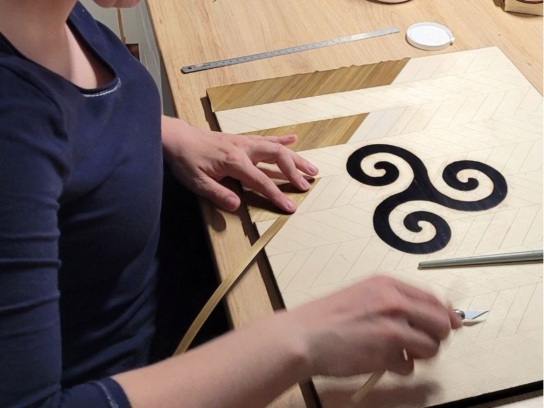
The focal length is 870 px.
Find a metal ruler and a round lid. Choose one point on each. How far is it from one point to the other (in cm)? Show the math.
Metal ruler: pixel (287, 49), depth ≈ 120.1 cm
Round lid: pixel (429, 36), depth ≈ 121.5 cm
Offset in the image plane ≈ 19.9 cm
Depth offset = 121.5 − 120.1 = 1.4 cm
Distance = √(offset in the image plane² + depth offset²) = √(19.9² + 1.4²) = 19.9 cm
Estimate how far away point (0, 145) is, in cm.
72.9
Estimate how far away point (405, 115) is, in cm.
109.3
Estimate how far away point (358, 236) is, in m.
0.966
